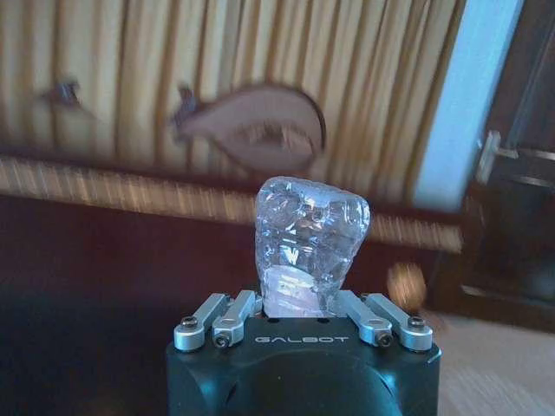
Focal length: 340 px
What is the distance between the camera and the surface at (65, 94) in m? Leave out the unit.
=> 1.70
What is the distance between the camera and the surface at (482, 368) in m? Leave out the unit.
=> 1.46
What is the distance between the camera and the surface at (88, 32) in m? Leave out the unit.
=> 2.11
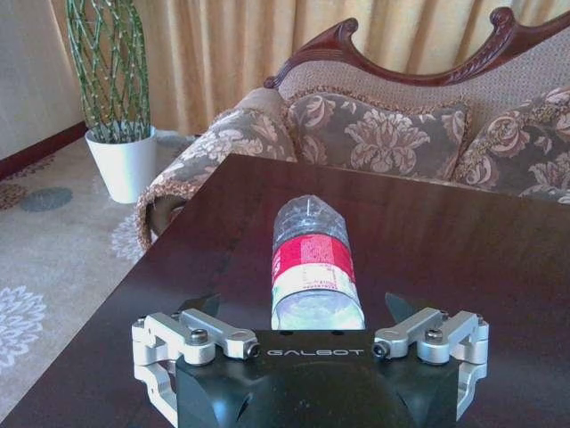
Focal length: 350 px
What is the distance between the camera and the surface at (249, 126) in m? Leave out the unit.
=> 1.20
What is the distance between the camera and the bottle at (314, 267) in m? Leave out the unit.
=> 0.23
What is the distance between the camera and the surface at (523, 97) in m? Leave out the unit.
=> 1.31
